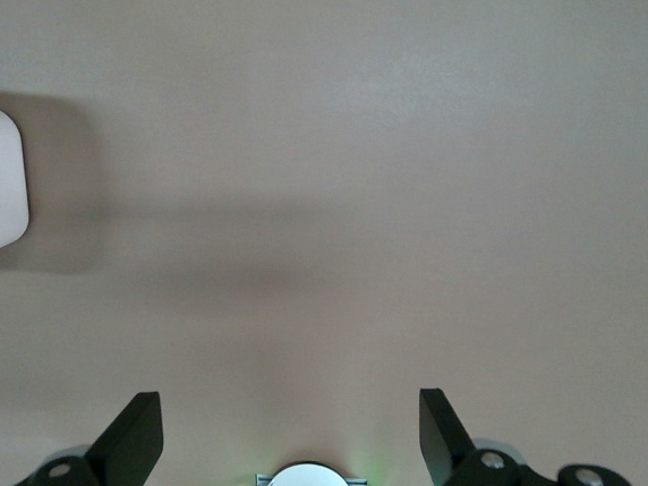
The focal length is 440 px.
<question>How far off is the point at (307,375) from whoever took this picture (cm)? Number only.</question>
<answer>69.5</answer>
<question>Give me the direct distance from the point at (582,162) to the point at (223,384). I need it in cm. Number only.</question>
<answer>62.7</answer>
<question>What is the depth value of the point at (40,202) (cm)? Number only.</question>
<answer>63.9</answer>
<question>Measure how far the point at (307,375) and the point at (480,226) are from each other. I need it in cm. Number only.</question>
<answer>34.9</answer>
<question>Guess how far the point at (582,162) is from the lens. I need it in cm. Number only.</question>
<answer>60.2</answer>
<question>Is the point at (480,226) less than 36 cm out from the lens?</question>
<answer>no</answer>
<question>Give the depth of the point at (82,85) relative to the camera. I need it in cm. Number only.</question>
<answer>59.6</answer>
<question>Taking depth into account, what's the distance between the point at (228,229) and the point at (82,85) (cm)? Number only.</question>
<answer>28.1</answer>
